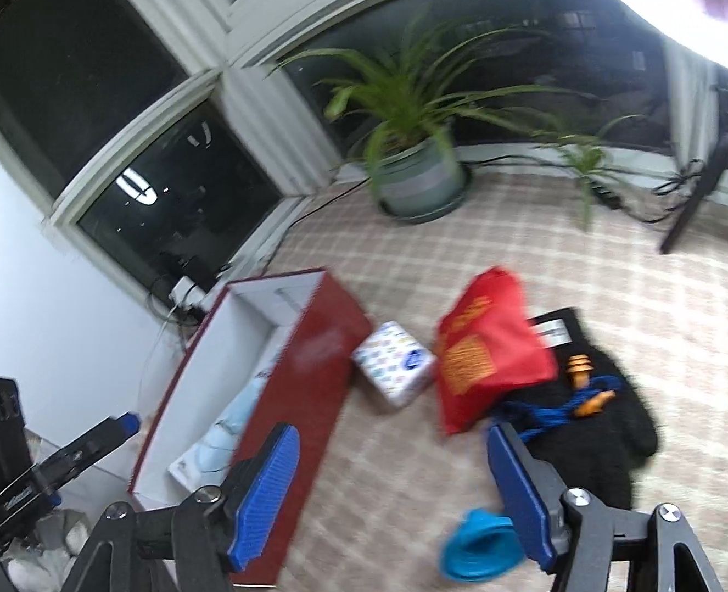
**Question:** If I'm looking through this camera, how far away is the surface at column 662, row 294?
A) 956 millimeters
B) 113 millimeters
C) 469 millimeters
D) 230 millimeters
**Answer:** D

**Question:** What's the depth of the surface at column 313, row 316 in this frame?
A) 449 millimeters
B) 207 millimeters
C) 305 millimeters
**Answer:** C

**Question:** Check whether the distance from the camera to the surface at column 403, row 207 exceeds 1000 millimeters.
A) Yes
B) No
**Answer:** B

**Question:** Work out how far the surface at column 123, row 194 is from the camera's viewpoint.
A) 296 millimeters
B) 800 millimeters
C) 487 millimeters
**Answer:** C

**Question:** What's the camera's distance to the surface at column 418, row 347?
A) 308 millimeters
B) 162 millimeters
**Answer:** A

**Question:** Next, the distance between the surface at column 418, row 347 and the surface at column 173, row 201.
A) 545 millimeters
B) 870 millimeters
C) 342 millimeters
**Answer:** A

**Question:** If I'm looking through this camera, how far away is the surface at column 300, row 396?
A) 288 millimeters
B) 137 millimeters
C) 606 millimeters
D) 65 millimeters
**Answer:** A

